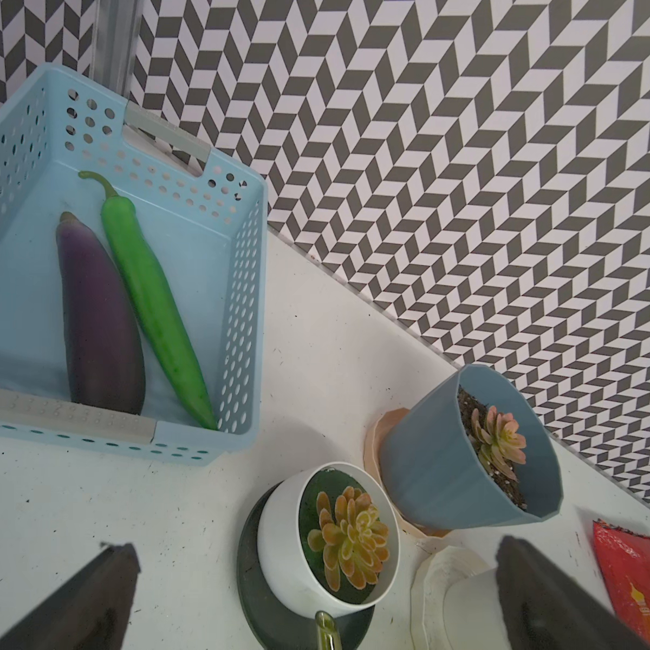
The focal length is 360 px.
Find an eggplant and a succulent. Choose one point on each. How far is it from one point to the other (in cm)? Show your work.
Eggplant: at (102, 335), depth ≈ 28.4 cm
Succulent: at (351, 535), depth ≈ 26.2 cm
Difference in the image plane ≈ 23.3 cm
Depth difference = 28.4 − 26.2 = 2.2 cm
Distance = √(difference in the image plane² + depth difference²) = √(23.3² + 2.2²) = 23.4 cm
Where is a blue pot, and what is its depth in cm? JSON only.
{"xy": [441, 488], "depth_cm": 32.4}
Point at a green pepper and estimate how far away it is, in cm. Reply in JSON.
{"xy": [134, 255], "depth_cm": 35.0}
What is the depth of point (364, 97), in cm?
40.3
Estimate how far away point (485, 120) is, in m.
0.39
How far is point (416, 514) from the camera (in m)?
0.36
